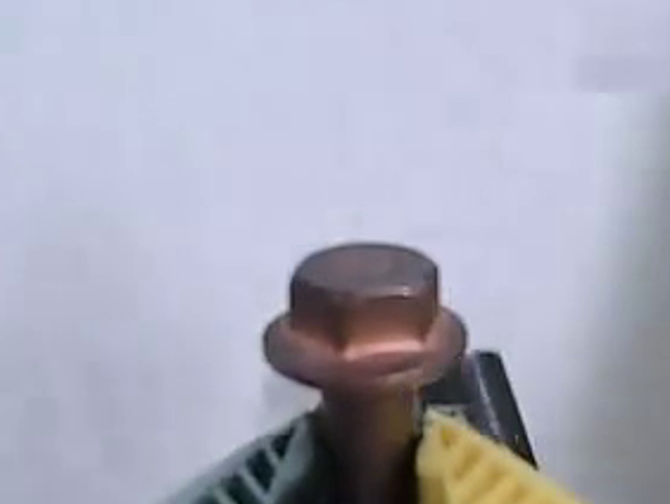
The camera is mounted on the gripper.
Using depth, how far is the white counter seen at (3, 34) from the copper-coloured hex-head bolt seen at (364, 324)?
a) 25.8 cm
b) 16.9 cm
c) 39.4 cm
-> b)
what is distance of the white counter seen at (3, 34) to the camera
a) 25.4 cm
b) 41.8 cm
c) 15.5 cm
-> a)
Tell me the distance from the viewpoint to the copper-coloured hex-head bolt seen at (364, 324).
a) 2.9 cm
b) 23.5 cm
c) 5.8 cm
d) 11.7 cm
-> d)
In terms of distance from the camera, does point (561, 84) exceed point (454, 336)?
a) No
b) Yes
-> b)
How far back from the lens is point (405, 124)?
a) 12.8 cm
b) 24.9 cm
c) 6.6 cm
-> b)
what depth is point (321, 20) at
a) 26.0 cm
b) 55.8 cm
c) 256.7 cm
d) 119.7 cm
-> a)
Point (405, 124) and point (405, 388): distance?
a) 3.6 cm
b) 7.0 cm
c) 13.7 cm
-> c)
